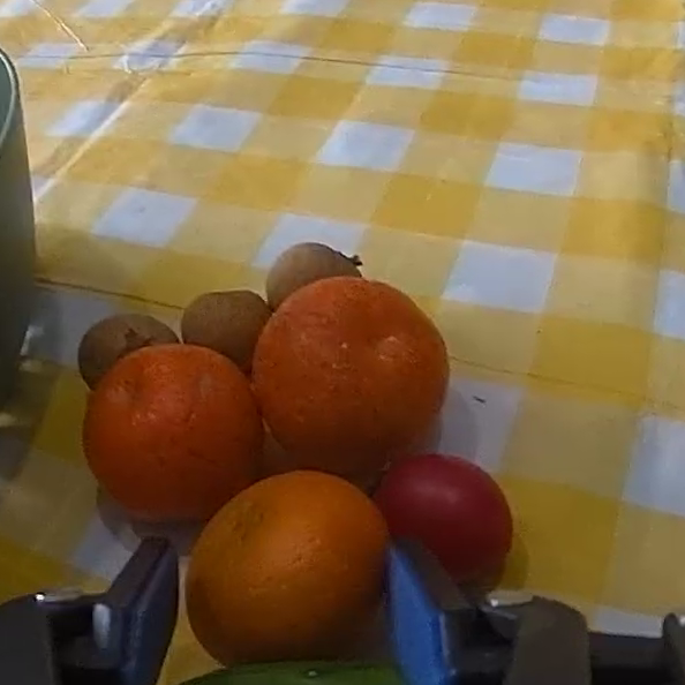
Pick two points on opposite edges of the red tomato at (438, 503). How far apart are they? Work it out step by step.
Real size ~ 3.3 cm
Edges: (390, 469), (509, 555)
Size in the image = sqrt((509 - 390)**2 + (555 - 469)**2) = 147 px
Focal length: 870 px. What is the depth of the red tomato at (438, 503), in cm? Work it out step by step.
Depth = focal length * real size / size in the image = 870 * 3.3 / 147 = 19.5 cm
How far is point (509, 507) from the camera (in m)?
0.18
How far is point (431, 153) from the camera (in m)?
0.30
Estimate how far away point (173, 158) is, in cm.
32.9
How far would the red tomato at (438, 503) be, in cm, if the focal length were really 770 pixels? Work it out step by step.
Depth = focal length * real size / size in the image = 770 * 3.3 / 147 = 17.3 cm
